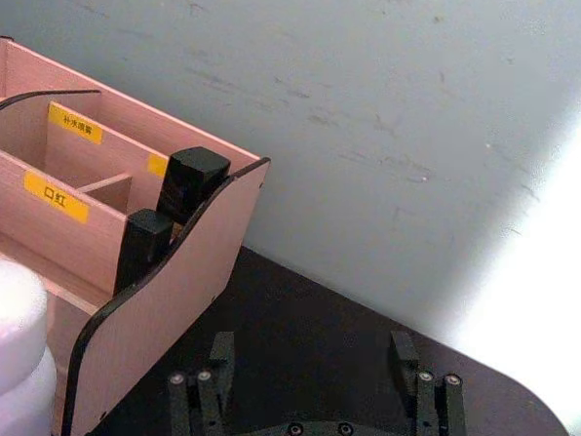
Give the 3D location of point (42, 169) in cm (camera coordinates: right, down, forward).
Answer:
(-20.4, -4.0, 31.5)

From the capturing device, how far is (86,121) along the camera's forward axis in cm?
28.8

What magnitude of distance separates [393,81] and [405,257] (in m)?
0.181

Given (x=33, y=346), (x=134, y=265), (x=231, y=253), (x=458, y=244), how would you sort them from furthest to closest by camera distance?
(x=458, y=244), (x=231, y=253), (x=134, y=265), (x=33, y=346)

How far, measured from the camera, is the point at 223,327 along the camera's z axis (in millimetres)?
326

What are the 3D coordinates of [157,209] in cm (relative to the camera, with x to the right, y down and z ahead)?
(-8.5, -0.6, 24.6)

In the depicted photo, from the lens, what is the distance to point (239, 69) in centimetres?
39.3

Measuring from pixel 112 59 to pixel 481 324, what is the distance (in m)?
0.502

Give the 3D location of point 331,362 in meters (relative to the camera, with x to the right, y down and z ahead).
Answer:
(0.037, 0.127, 0.336)

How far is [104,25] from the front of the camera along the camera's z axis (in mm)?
418

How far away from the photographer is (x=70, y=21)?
0.428m

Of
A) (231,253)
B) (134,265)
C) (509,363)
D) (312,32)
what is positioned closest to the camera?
(134,265)

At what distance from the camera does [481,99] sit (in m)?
0.340

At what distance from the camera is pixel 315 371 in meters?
0.320

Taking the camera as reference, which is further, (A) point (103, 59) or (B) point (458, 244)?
(A) point (103, 59)

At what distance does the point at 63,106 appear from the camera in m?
0.293

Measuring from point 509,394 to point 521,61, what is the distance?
316 millimetres

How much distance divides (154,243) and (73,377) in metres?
0.072

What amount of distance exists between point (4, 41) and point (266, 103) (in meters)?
0.243

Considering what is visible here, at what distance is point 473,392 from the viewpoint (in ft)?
1.197

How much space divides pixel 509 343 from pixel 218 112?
40.4cm

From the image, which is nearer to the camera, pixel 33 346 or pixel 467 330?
pixel 33 346

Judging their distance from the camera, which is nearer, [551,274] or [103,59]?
[551,274]
